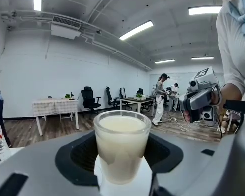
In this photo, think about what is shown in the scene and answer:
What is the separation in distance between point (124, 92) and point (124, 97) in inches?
64.83

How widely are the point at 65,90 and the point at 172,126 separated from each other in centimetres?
371.4

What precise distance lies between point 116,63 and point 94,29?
1.880 m

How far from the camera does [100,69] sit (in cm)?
312.8

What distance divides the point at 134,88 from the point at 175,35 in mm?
3749

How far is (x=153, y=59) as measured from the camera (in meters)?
4.974

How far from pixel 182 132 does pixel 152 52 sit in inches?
187.32

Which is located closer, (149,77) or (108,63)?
(108,63)

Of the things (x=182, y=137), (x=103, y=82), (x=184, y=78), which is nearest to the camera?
(x=182, y=137)

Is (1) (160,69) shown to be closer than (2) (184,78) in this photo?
No

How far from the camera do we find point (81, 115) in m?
2.495

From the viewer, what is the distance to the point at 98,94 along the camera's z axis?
3.173 metres

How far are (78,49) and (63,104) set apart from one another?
2288 millimetres

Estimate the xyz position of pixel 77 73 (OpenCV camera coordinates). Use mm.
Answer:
(-1674, -918, 2473)

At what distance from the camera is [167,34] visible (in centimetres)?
252.9

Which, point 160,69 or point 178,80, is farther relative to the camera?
point 160,69

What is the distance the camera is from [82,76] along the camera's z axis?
261.7cm

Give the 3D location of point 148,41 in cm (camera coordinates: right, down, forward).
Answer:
(141.7, -299.2, 329.7)

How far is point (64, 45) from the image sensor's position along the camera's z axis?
194.8cm

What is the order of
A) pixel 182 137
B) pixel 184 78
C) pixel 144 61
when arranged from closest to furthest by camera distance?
pixel 182 137 < pixel 184 78 < pixel 144 61

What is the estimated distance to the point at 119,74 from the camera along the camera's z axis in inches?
152.90

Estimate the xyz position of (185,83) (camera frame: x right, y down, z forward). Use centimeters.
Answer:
(403.1, -90.9, 393.5)

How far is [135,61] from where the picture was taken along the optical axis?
13.633ft
